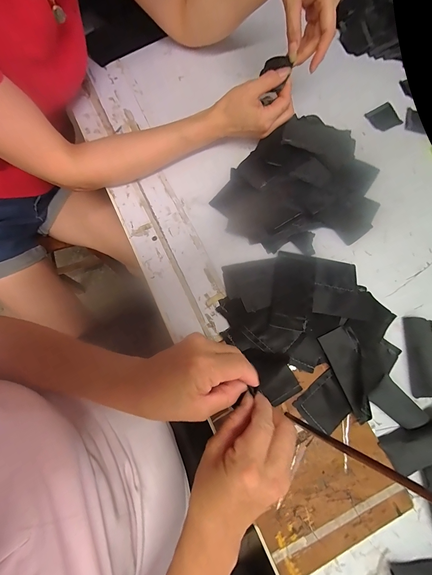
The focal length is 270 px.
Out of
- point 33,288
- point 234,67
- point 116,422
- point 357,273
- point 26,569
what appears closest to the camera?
point 26,569

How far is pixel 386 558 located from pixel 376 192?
1.606 feet

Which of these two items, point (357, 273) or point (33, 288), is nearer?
point (357, 273)

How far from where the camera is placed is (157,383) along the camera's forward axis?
0.682 feet

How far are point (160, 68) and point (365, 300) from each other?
550 mm

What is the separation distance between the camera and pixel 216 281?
15.58 inches

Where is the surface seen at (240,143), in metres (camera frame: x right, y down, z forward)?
(0.042, -0.249, 0.460)

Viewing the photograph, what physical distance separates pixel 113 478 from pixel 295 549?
0.749 ft

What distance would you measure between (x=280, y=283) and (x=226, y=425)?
0.214 meters

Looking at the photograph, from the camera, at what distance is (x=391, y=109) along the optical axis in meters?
0.482

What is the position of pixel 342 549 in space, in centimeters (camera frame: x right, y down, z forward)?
(14.5, 30.0, 30.6)

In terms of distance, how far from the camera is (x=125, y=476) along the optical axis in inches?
10.29

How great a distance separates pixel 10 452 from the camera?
0.177m

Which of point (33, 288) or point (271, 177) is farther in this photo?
point (33, 288)

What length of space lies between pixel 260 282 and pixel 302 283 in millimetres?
59

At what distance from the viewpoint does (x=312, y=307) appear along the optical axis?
1.193ft

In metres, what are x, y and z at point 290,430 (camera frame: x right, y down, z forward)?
(0.060, 0.115, 0.215)

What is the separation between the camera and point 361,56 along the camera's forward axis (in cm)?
51.9

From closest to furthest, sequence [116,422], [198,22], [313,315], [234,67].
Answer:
[116,422], [313,315], [198,22], [234,67]

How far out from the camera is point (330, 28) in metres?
0.335

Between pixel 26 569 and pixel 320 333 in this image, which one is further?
pixel 320 333

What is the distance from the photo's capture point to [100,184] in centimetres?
41.0

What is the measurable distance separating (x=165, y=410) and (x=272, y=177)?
0.354m
